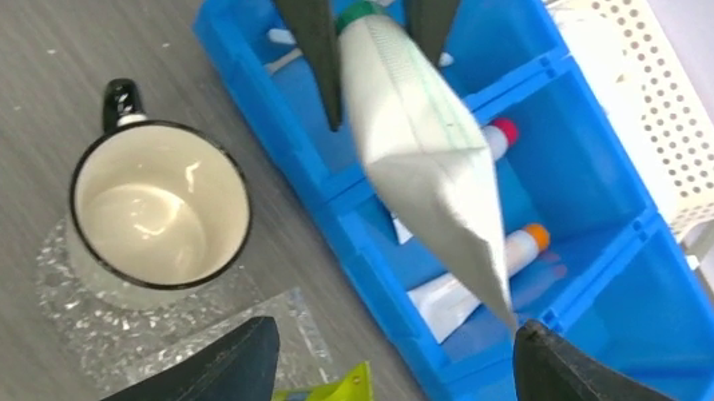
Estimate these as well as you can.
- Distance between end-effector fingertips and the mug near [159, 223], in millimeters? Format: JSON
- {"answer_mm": 256}
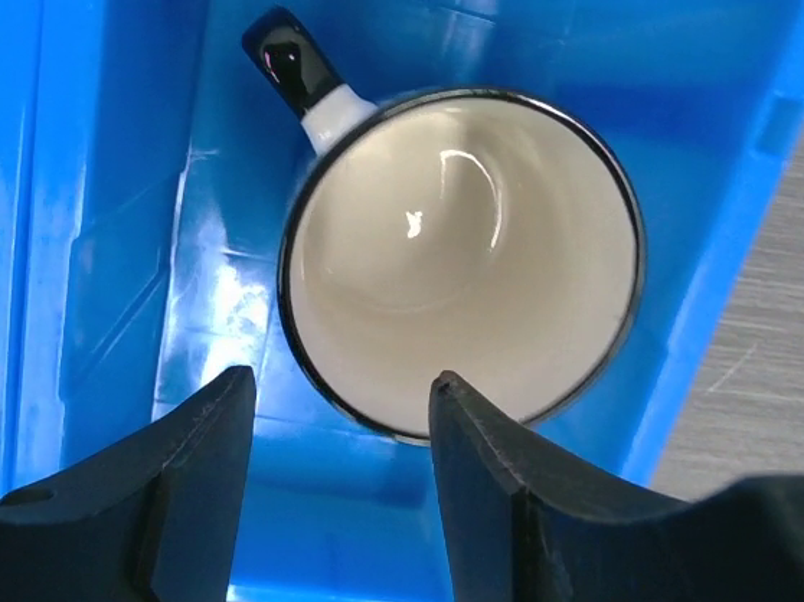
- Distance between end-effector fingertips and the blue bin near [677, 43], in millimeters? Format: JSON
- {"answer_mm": 119}
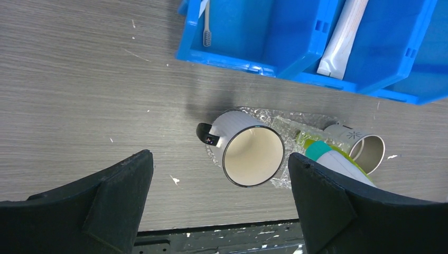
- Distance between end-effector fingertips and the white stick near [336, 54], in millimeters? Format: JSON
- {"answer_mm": 330}
